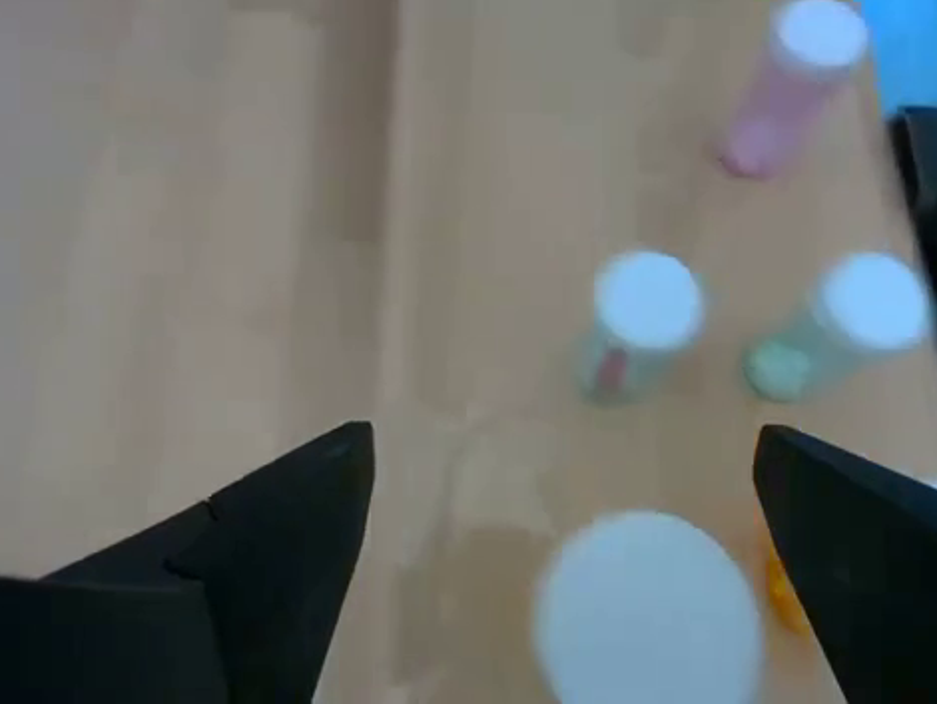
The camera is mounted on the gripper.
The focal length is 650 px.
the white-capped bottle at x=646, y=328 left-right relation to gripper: right
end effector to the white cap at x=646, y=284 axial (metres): 0.062
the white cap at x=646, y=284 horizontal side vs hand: right
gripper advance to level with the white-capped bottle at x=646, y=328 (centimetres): 5.5
